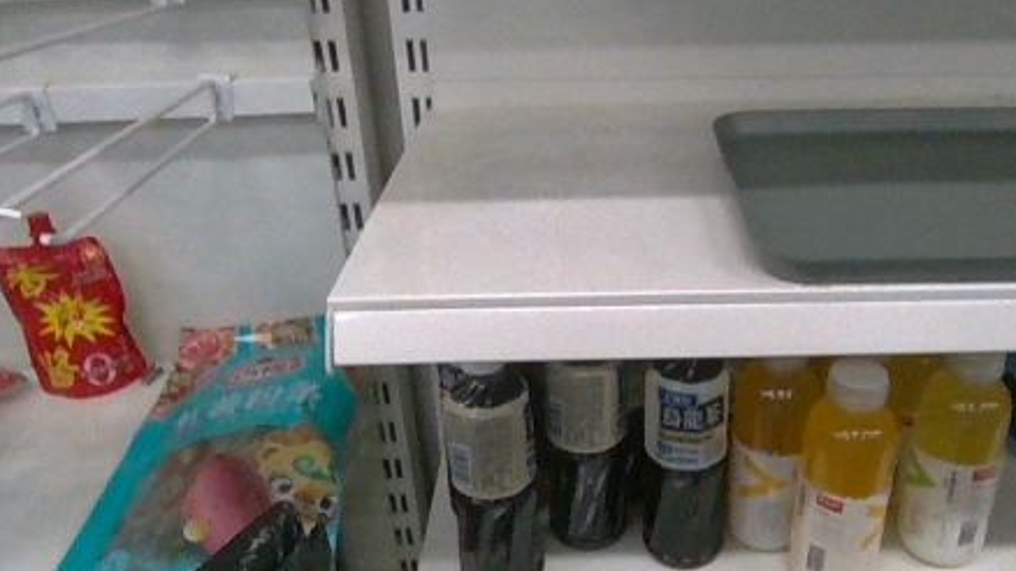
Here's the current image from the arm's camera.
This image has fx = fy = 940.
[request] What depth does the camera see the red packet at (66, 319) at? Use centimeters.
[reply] 82.1 centimeters
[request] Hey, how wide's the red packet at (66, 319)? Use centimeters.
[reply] 9.4 centimeters
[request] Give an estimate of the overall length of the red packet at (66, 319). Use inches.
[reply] 6.7 inches
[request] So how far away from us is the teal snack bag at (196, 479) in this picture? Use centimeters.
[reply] 67.9 centimeters
